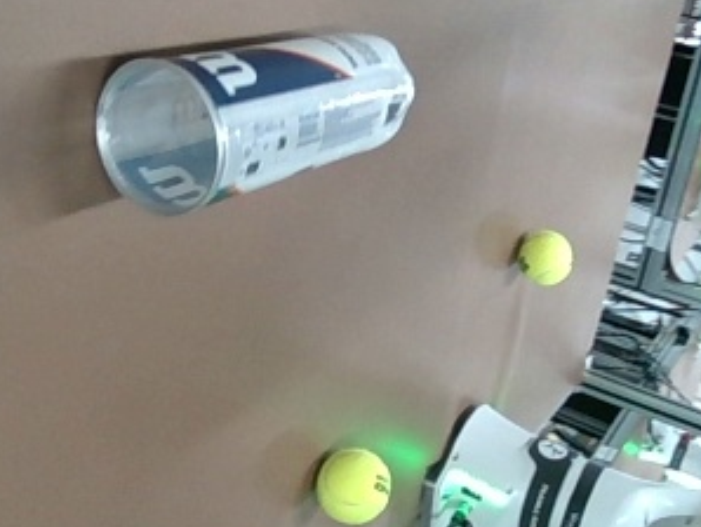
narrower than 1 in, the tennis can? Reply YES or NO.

NO

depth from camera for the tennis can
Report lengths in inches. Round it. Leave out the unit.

18

